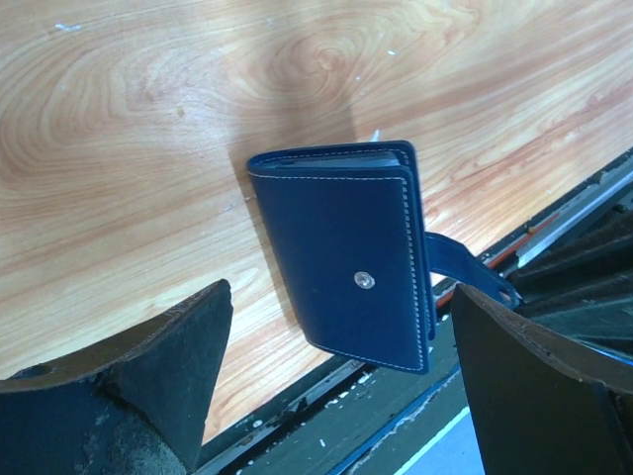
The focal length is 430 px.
How far from the spot at <203, 135> is the spot at <202, 256>? Report lengths in centimeters. Return JSON.
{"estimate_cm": 5.4}

Tell me how far into the scene the spot at <171, 57> sits, measured from the camera. Report lengths in centimeters. Return JSON.
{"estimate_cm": 16.4}

What is the Euclidean distance between the spot at <616, 208> and the spot at <171, 57>? Report lengths in centimeters. Return JSON.
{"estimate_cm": 45.0}

Estimate the distance from the camera to the spot at <99, 244>. Report lengths in centimeters. Return JSON.
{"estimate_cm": 17.1}

Between the spot at <303, 275> and the spot at <616, 208>, which is further from where the shot was taken? Return JSON.
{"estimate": "spot at <616, 208>"}

Distance of the spot at <203, 135> from the lens? Report lengths in centimeters. Return JSON.
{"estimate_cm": 18.0}

Distance, the spot at <303, 275> to the spot at <398, 36>? Report lengths in centimeters. Return JSON.
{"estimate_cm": 13.2}

Estimate the distance from the camera to the spot at <202, 256>. Report lengths in centimeters. Return JSON.
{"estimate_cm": 19.6}

